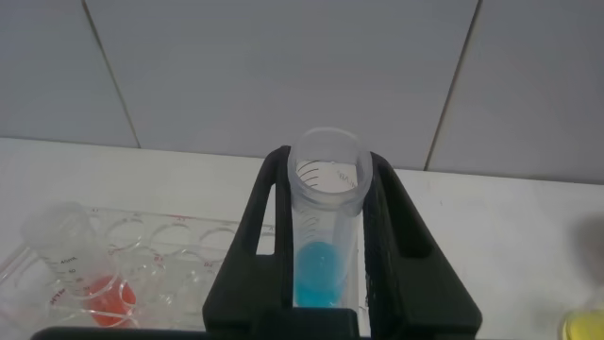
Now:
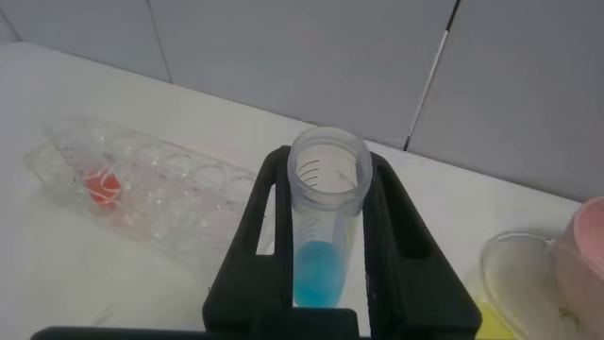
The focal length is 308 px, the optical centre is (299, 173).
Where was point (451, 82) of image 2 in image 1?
[471, 92]
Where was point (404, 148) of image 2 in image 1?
[424, 168]
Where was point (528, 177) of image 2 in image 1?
[550, 170]
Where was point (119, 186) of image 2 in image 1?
[137, 294]
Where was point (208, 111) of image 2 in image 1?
[196, 173]
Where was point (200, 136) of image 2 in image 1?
[200, 202]
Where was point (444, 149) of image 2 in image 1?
[467, 160]
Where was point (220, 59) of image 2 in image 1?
[204, 111]
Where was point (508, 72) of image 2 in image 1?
[527, 72]
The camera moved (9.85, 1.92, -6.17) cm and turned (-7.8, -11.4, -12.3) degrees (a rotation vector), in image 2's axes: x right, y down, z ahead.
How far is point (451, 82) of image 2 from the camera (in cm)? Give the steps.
Match in image 1: (471, 92)
Lens distortion: small
Corrected for the turn = (471, 92) rotated by (7.8, 11.4, 12.3) degrees = (595, 83)
Parallax in x = 595 − 451 = 144 px
Pixels from centre = 595 − 299 = 296 px
Depth = (focal length × move right − pixels from centre × move ahead) / parallax = (308 × 9.85 − 296 × (-6.17)) / 144 = (3033.8 − (-1826.32)) / 144 = 4860.12 / 144 = 33.8 cm
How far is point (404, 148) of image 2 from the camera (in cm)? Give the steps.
Match in image 1: (424, 168)
Lens distortion: small
Corrected for the turn = (424, 168) rotated by (7.8, 11.4, 12.3) degrees = (506, 160)
Parallax in x = 506 − 404 = 102 px
Pixels from centre = 506 − 299 = 207 px
Depth = (focal length × move right − pixels from centre × move ahead) / parallax = (308 × 9.85 − 207 × (-6.17)) / 102 = (3033.8 − (-1277.19)) / 102 = 4310.99 / 102 = 42.3 cm
